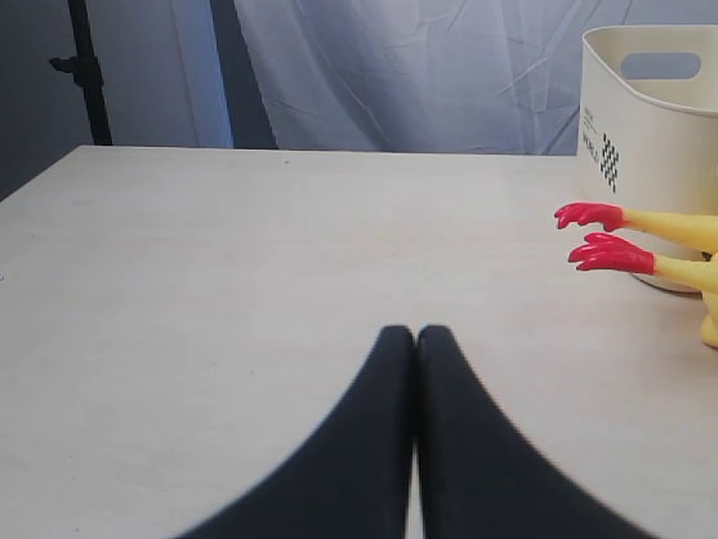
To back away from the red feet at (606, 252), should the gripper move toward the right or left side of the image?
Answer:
left
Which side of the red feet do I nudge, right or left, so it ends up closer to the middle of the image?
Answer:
right
